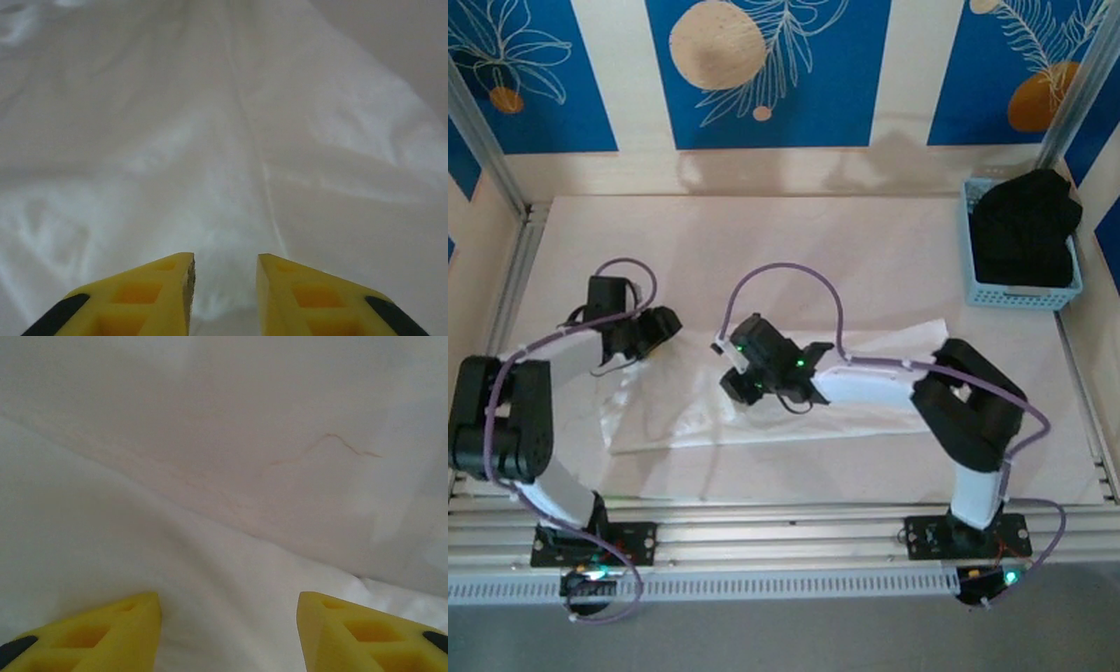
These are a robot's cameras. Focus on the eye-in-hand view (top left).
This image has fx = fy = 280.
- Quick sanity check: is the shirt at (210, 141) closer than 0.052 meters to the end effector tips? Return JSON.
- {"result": false}
